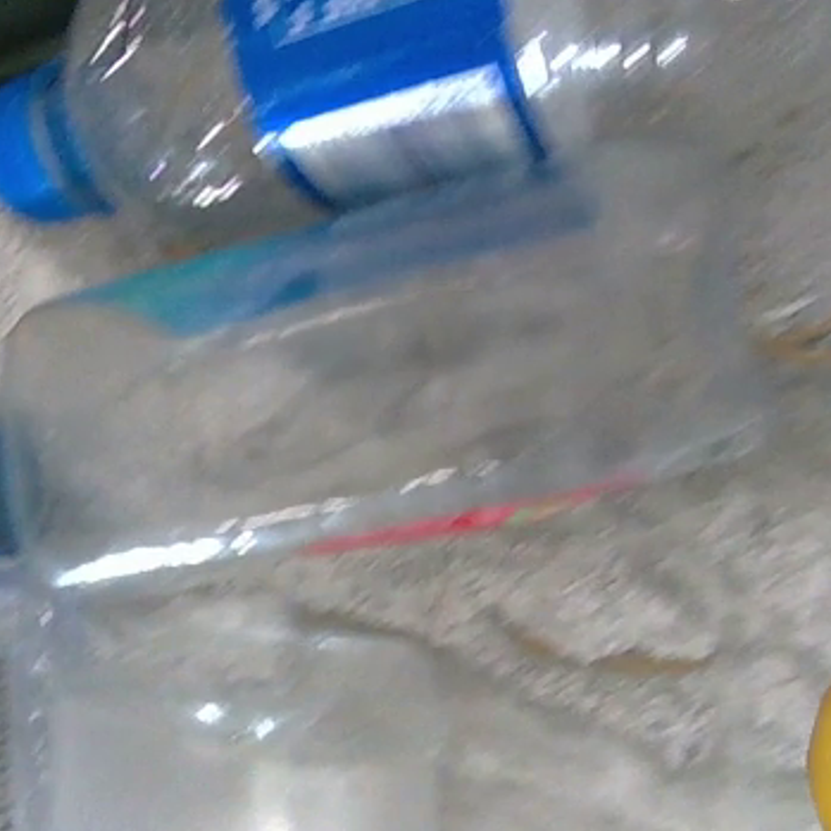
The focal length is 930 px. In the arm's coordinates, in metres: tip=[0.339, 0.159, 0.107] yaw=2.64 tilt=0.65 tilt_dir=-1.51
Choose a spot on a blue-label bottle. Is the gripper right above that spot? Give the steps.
Blue-label bottle: pixel (344, 27)
Going straight down, the gripper lands at: (531, 611)
Gap right in the image ≈ -0.011 m
Gap up in the image ≈ 0.090 m
Image right, in the arm's axes = (cos(yaw), sin(yaw)) = (cos(2.64), sin(2.64)) = (-0.877, 0.481)
Image up, in the arm's axes = (-sin(yaw), cos(yaw)) = (-0.481, -0.877)
Move = gap right · image right + gap up · image up = -0.011 · (-0.877, 0.481) + 0.090 · (-0.481, -0.877) = (-0.034, -0.084) m
New position = tip + move = (0.339, 0.159) + (-0.034, -0.084) = (0.305, 0.075) m
Distance to move = √((-0.034)² + (-0.084)²) = 0.091 m
Lined up (within 0.02 m)? 0.091 ≥ 0.02, so no
